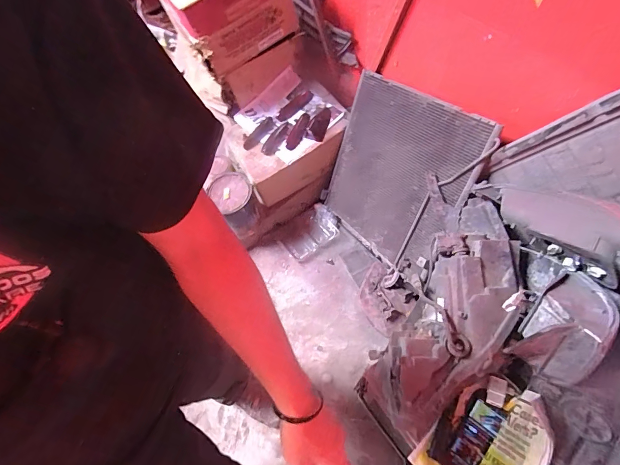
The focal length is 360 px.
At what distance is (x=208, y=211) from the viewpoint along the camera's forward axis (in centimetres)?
35.2

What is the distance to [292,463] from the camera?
0.436m

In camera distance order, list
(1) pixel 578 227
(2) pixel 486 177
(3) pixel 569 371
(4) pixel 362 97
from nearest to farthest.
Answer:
(3) pixel 569 371, (1) pixel 578 227, (2) pixel 486 177, (4) pixel 362 97

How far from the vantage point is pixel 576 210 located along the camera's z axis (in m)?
0.742

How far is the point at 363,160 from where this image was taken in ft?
4.219

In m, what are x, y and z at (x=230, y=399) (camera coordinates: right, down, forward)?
(-0.241, 0.507, 1.107)

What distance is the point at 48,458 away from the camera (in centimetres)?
38.1

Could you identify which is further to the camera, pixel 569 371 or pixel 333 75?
pixel 333 75

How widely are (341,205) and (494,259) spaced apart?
0.682 meters

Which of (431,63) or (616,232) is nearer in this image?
(616,232)

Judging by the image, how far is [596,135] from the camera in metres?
0.752

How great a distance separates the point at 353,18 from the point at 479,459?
1287mm

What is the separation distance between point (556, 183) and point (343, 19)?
0.866 meters

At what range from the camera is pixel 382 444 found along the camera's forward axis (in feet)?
3.642

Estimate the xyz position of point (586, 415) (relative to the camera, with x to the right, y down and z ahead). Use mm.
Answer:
(494, 327, 651)

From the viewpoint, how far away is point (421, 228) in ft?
3.622

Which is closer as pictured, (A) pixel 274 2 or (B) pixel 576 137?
(B) pixel 576 137

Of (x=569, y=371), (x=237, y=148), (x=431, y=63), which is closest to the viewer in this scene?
(x=569, y=371)

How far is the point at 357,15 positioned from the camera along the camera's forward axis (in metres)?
1.199

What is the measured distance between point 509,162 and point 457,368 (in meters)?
0.525

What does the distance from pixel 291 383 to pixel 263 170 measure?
0.999 meters

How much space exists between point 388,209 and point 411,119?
290 millimetres

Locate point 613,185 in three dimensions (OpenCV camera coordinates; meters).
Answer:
(0.646, -0.100, 0.776)
